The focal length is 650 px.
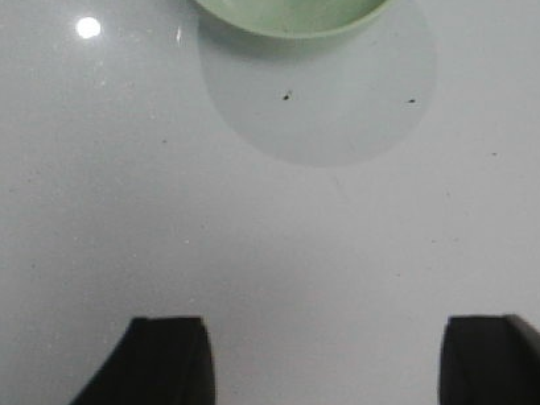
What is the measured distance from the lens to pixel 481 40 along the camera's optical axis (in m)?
0.385

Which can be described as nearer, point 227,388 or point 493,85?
point 227,388

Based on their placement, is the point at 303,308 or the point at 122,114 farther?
the point at 122,114

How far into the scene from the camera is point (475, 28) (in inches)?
15.26

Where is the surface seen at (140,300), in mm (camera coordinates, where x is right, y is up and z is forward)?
(-65, -49, 333)

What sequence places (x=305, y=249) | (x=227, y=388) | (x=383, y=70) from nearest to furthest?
(x=227, y=388), (x=305, y=249), (x=383, y=70)

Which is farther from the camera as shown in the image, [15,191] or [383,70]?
[383,70]

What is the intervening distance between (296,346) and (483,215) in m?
0.126

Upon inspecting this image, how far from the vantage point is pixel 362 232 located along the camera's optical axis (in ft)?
1.142

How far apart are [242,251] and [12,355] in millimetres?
120

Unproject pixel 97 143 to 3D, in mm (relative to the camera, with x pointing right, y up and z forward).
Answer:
(-92, 32, 355)

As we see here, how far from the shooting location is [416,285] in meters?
0.341

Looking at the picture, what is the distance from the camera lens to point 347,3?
0.375 metres

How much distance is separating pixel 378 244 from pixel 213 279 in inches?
3.51

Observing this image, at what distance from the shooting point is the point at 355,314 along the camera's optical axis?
0.336m

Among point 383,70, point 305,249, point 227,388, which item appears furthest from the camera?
point 383,70

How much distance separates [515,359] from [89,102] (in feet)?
1.009

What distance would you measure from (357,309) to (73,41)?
0.215 metres

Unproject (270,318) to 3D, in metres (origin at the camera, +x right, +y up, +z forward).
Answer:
(0.000, -0.059, 0.334)

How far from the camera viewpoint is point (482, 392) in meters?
0.091

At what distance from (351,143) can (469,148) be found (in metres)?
0.068

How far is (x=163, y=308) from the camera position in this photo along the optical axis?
13.11 inches

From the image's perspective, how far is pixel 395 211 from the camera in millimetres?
352
